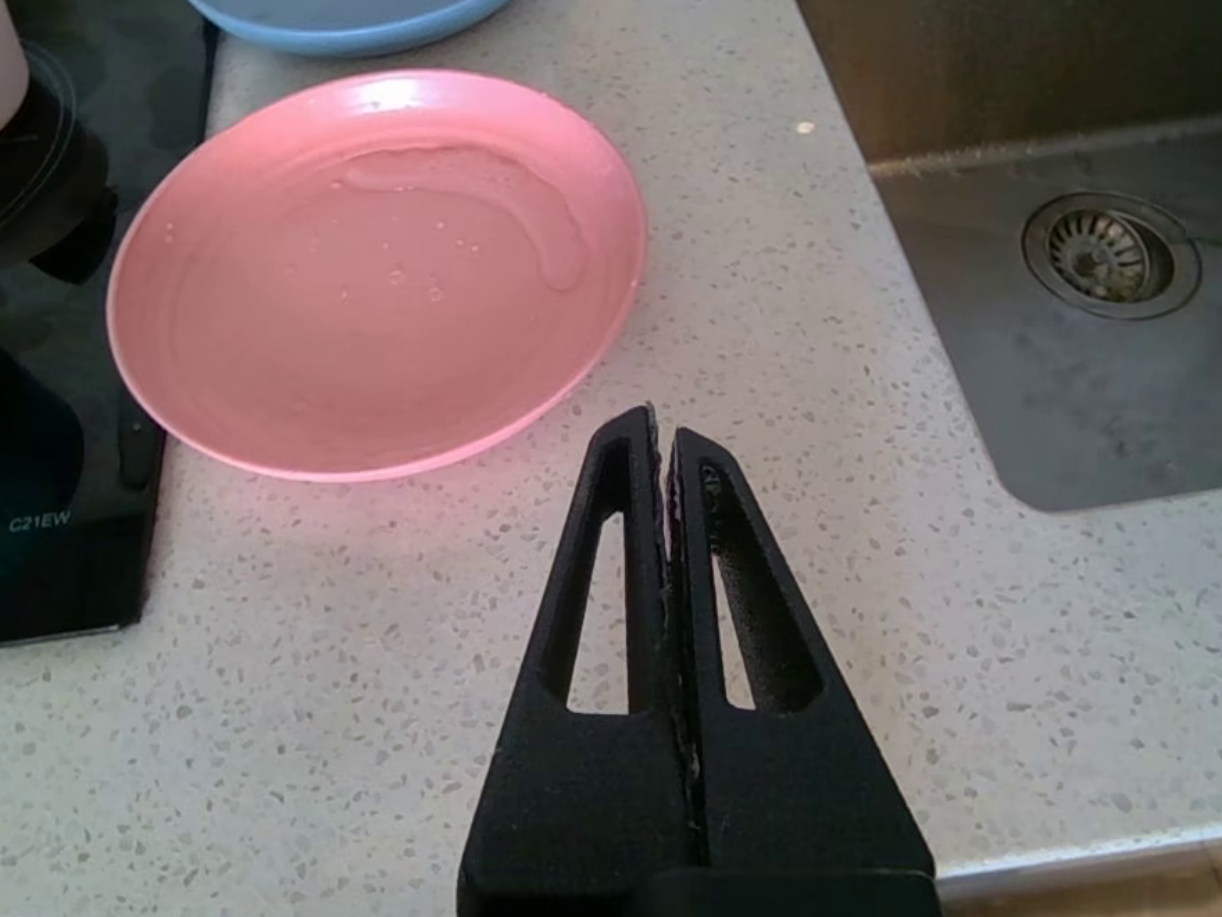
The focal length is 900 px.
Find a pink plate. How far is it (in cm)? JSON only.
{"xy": [381, 264], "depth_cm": 37.0}
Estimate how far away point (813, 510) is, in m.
0.294
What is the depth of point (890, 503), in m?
0.293
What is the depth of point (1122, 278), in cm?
60.1
